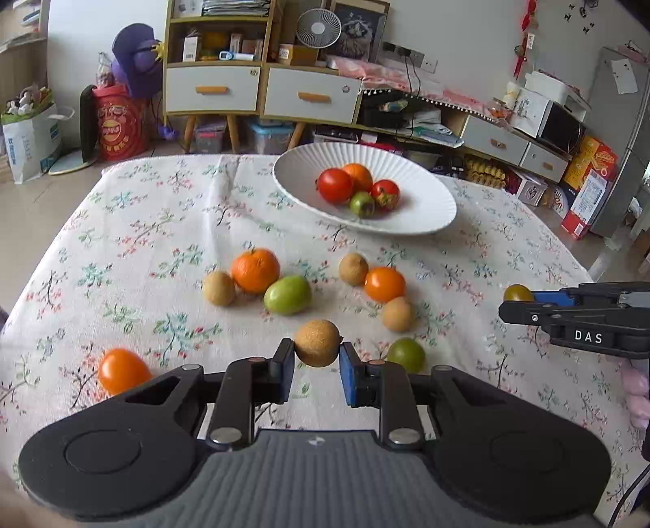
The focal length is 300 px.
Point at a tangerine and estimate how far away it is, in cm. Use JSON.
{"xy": [256, 268], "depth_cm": 21.9}
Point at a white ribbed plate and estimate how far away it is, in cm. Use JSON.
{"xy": [425, 209], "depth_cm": 32.7}
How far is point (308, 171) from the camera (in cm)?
35.4
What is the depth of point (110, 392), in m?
0.141
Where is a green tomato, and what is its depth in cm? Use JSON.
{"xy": [287, 295], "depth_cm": 21.6}
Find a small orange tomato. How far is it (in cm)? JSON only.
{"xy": [384, 284], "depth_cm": 23.8}
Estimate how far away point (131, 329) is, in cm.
19.0
